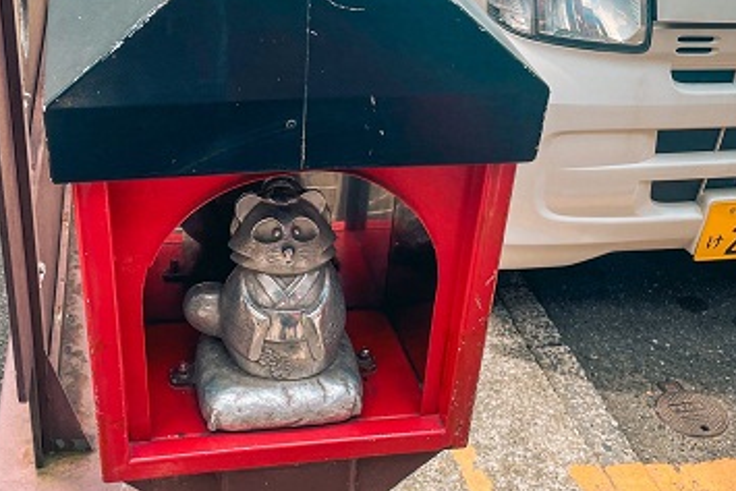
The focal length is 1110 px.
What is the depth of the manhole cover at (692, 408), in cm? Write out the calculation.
Endpoints: (656, 400), (728, 428)
Real size ≈ 24.6 cm
Apparent size = √((728 - 656)² + (428 - 400)²) = 77 px
Distance = focal length × real size / apparent size = 1110 × 24.6 / 77 = 354.6 cm
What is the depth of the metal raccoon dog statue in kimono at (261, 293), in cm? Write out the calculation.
Endpoints: (273, 179), (271, 379)
Real size ≈ 30.3 cm
Apparent size = √((273 - 271)² + (379 - 179)²) = 200 px
Distance = focal length × real size / apparent size = 1110 × 30.3 / 200 = 168.2 cm
